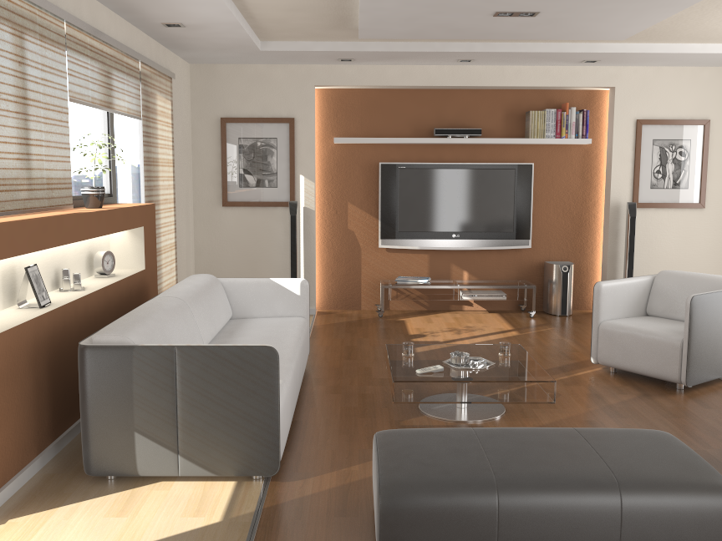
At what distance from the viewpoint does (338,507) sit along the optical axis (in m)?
3.18

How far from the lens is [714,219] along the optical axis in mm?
7555

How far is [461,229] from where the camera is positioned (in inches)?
303

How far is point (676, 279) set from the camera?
553 centimetres

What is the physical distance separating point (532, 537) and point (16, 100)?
9.84ft

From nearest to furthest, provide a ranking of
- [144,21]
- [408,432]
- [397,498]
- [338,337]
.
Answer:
[397,498]
[408,432]
[144,21]
[338,337]

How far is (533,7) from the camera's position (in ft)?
15.8

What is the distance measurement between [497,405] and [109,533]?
2.47 metres

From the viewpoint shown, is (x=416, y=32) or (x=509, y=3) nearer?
(x=509, y=3)

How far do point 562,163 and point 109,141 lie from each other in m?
4.53

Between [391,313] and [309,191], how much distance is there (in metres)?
1.51

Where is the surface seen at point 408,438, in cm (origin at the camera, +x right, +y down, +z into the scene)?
(19, 69, 304)

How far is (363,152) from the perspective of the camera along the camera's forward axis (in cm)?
769

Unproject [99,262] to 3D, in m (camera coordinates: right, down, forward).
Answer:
(-1.74, -0.05, 4.93)

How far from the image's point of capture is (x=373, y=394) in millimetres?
4830

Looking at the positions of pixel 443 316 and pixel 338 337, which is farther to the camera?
pixel 443 316

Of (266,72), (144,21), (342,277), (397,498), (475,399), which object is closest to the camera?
(397,498)

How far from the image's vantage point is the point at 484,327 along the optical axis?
6.99m

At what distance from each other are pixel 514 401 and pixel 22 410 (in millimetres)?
2496

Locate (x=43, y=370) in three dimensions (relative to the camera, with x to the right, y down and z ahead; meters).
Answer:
(-1.57, 0.49, 3.67)

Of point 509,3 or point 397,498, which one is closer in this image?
point 397,498

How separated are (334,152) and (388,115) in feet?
2.22

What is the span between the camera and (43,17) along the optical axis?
384 cm
